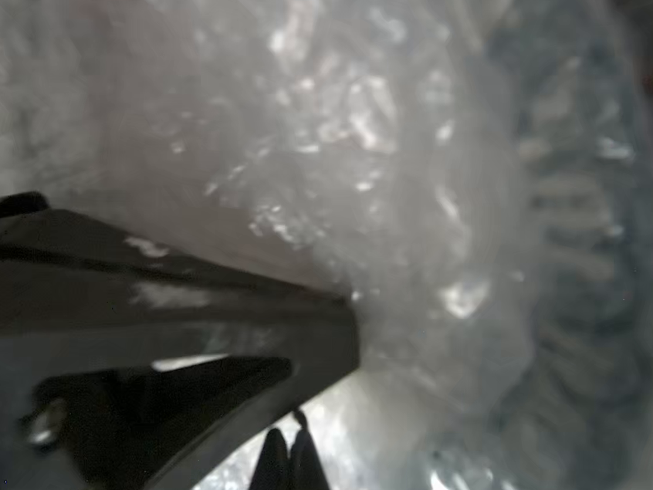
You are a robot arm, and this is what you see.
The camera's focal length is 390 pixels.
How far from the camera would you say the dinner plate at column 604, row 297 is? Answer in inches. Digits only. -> 3
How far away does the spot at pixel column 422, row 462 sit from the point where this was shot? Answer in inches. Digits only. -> 4
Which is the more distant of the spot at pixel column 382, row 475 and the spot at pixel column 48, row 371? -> spot at pixel column 382, row 475
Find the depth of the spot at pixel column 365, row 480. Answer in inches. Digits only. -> 5
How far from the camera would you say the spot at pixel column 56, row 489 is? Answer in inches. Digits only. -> 3
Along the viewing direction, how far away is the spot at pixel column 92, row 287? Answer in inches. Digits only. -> 3
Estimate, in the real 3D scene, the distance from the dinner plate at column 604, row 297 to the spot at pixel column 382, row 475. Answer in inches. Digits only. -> 3
